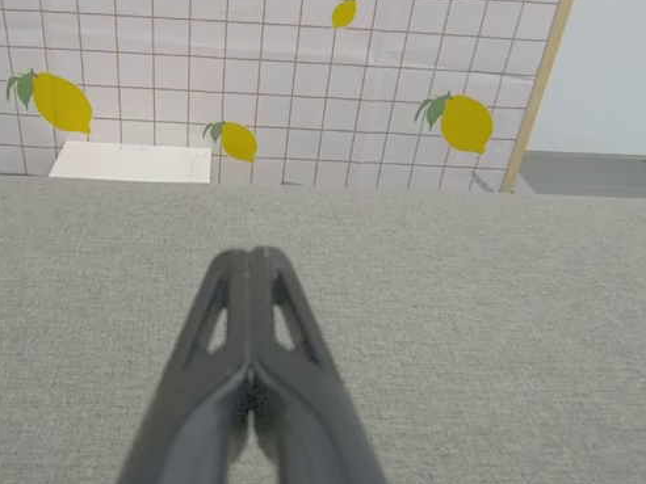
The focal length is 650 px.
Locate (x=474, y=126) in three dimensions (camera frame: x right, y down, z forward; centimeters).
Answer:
(22.0, -17.3, 100.0)

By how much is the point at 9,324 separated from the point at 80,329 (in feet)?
0.120

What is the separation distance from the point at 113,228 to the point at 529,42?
73.8 centimetres

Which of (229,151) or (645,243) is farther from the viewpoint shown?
(229,151)

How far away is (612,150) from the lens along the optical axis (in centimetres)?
126.7

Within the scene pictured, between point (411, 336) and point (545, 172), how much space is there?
1.042m

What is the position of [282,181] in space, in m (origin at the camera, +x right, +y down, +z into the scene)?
(-0.064, -0.095, 1.004)

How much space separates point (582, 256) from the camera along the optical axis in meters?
0.415

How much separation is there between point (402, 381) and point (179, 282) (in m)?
0.128

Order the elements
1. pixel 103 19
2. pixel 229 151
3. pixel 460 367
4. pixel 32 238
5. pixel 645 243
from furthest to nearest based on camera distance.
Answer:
pixel 229 151 → pixel 103 19 → pixel 645 243 → pixel 32 238 → pixel 460 367

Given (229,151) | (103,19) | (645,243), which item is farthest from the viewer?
(229,151)

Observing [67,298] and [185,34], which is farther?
[185,34]

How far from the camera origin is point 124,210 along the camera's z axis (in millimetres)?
408

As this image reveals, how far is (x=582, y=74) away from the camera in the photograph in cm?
117.0

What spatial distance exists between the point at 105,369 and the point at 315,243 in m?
0.155

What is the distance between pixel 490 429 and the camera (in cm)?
28.7

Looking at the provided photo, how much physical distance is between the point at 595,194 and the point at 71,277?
1174 mm

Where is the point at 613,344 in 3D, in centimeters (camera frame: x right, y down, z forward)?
(14.3, 5.1, 34.7)

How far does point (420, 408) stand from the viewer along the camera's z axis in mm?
290

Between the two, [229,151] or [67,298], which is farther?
[229,151]

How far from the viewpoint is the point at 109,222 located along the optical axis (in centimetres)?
39.5

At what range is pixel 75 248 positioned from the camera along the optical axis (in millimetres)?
365

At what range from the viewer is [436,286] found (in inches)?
14.54
